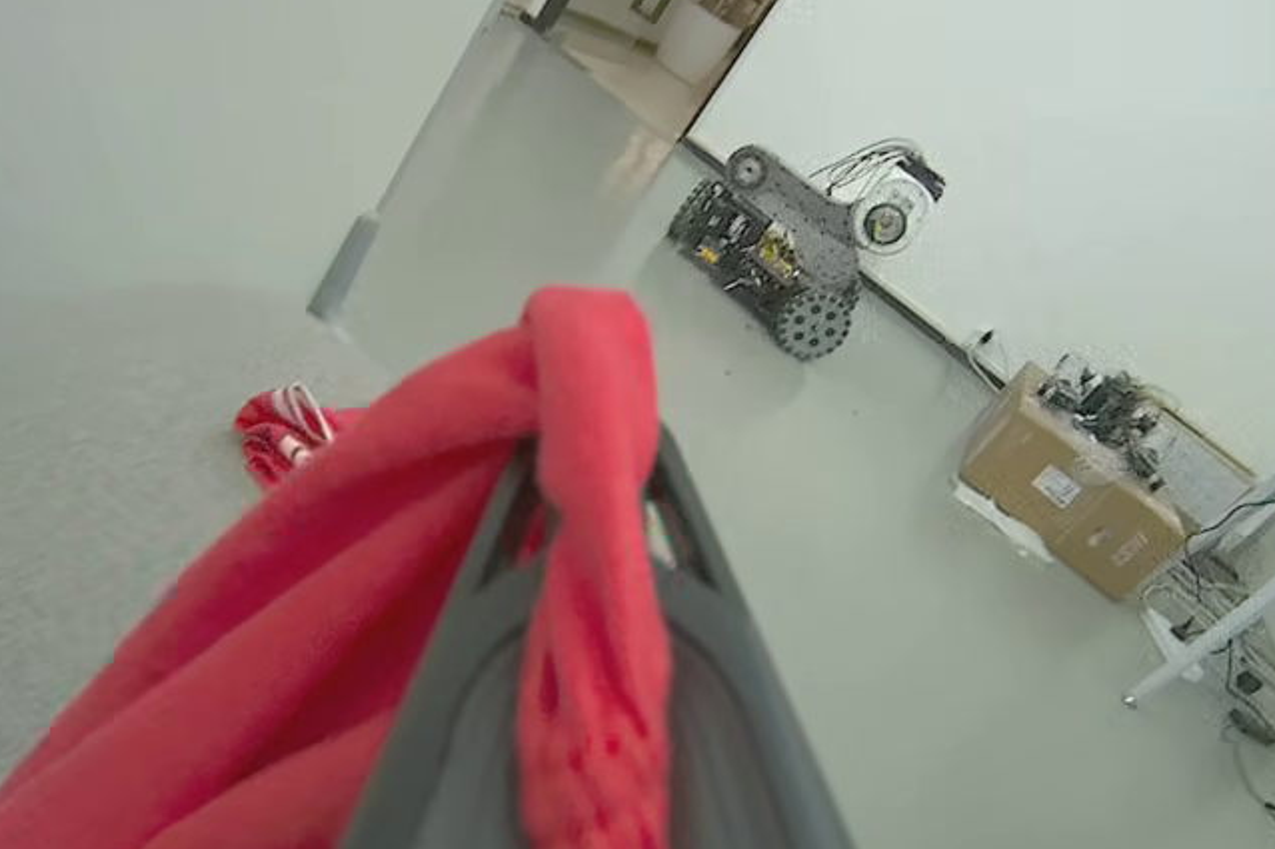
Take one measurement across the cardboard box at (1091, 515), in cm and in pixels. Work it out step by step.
Real size ≈ 65.4 cm
Opposite edges: (989, 413), (1151, 574)
Apparent size = sqrt((1151 - 989)^2 + (574 - 413)^2) = 228 px
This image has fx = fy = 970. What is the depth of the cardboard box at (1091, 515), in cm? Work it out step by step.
Depth = focal length * real size / apparent size = 970 * 65.4 / 228 = 278.2 cm
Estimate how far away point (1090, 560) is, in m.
2.812
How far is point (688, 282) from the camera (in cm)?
290.3
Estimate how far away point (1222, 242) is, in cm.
323.0
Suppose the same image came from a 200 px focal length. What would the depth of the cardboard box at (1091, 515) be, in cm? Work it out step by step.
Depth = focal length * real size / apparent size = 200 * 65.4 / 228 = 57.4 cm
